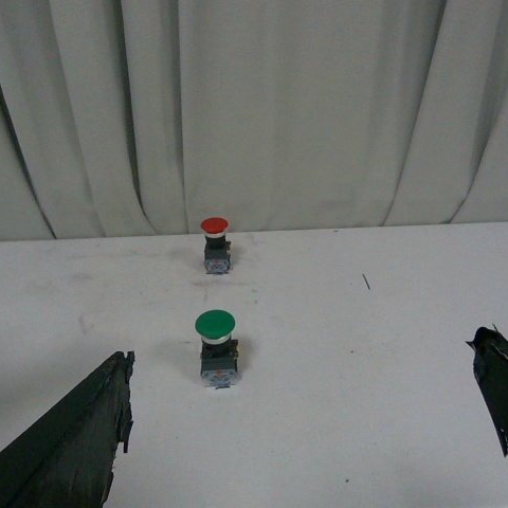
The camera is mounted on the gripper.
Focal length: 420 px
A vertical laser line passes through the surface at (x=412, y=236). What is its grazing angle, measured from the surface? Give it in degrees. 90
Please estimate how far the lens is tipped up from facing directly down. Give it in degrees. 59
